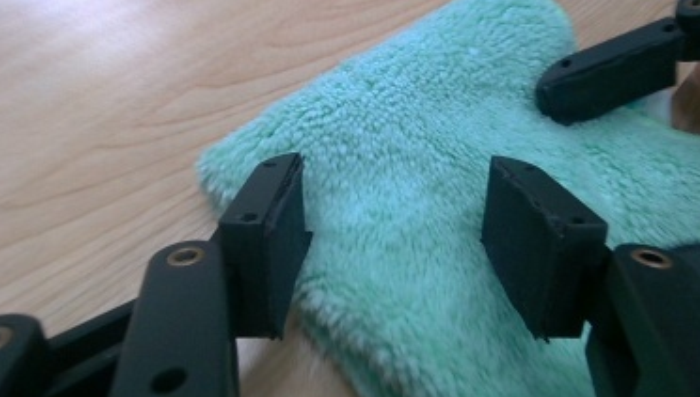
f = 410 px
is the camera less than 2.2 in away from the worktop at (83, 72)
nope
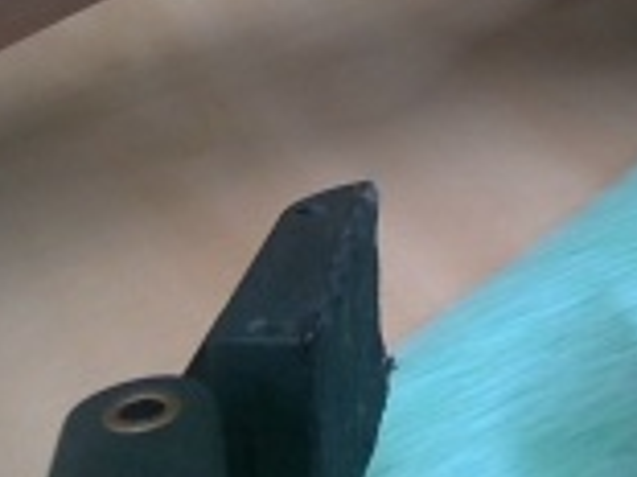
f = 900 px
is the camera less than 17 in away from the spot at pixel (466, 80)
yep
